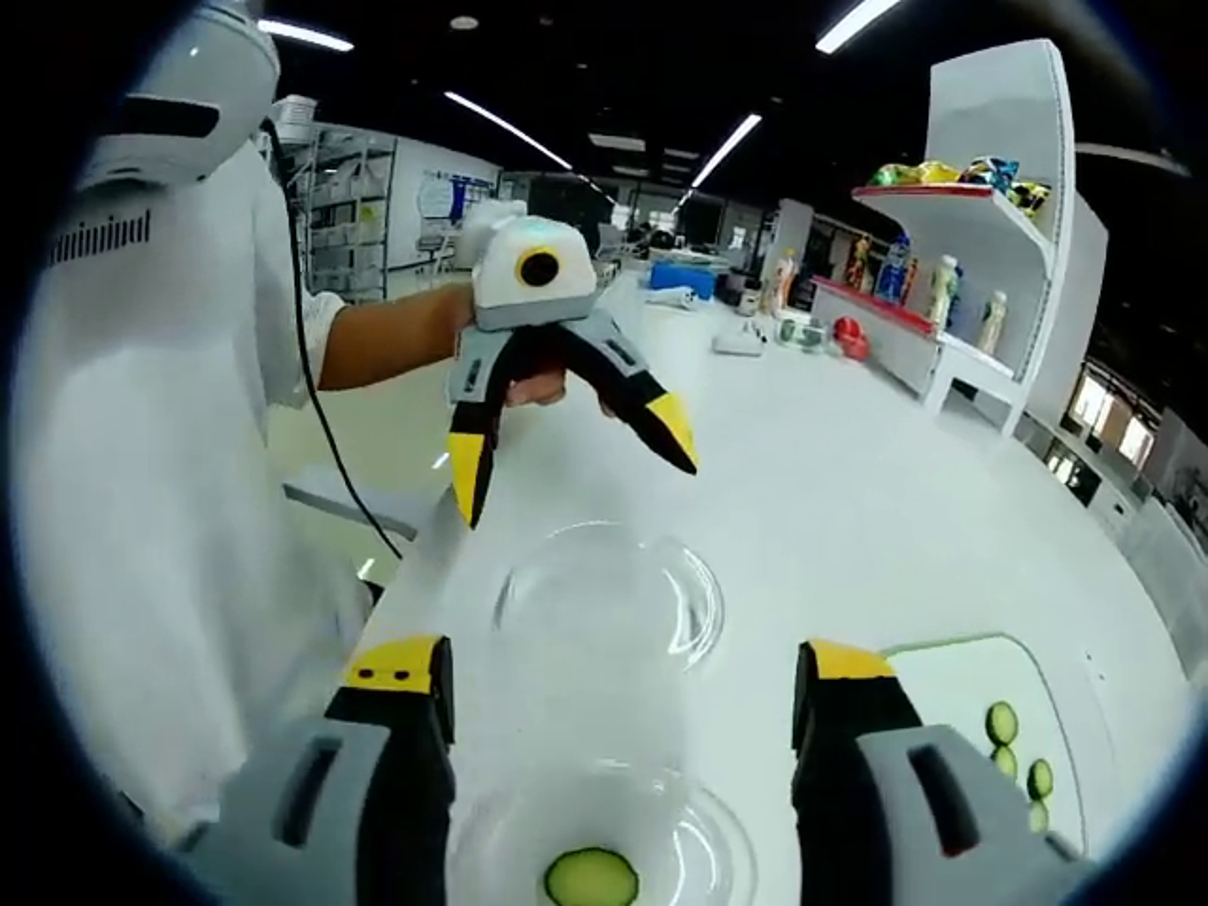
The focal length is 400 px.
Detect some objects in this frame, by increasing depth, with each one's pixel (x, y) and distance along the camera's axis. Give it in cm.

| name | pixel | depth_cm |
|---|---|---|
| clear glass bowl | [620, 595] | 20.6 |
| red tomato | [846, 327] | 79.8 |
| red tomato | [854, 348] | 81.3 |
| blue box | [665, 274] | 115.5 |

